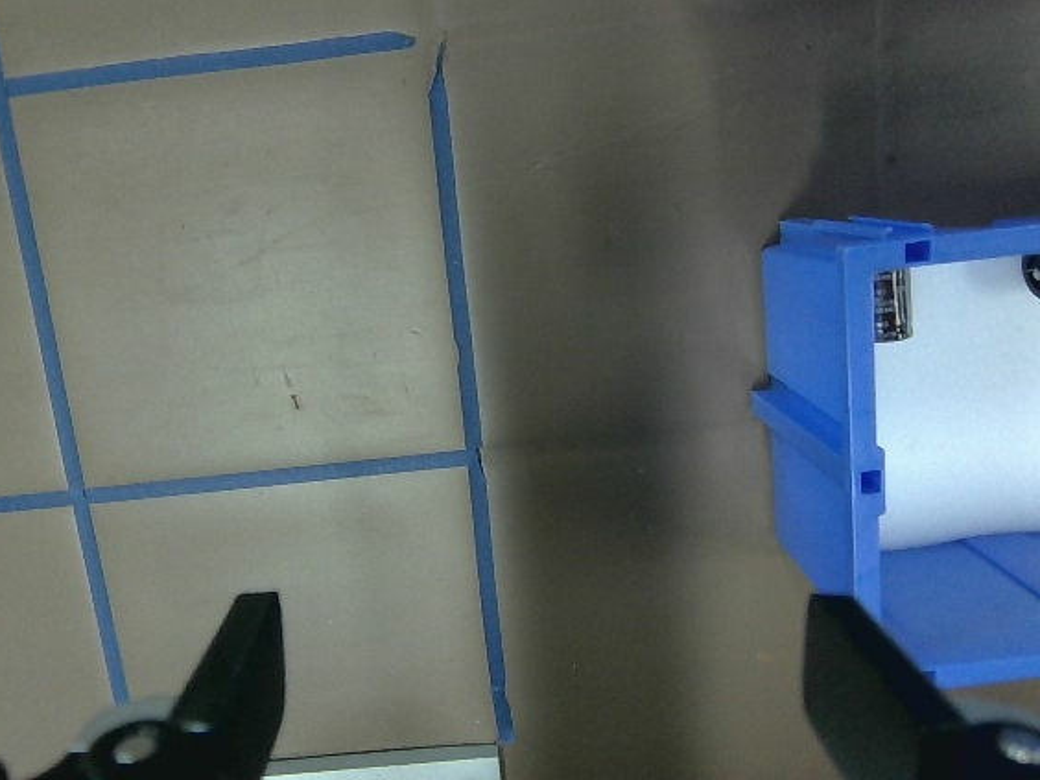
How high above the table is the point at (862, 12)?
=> It's 0 mm up.
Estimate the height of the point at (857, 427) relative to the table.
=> It's 122 mm up.
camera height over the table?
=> The camera is at 480 mm.
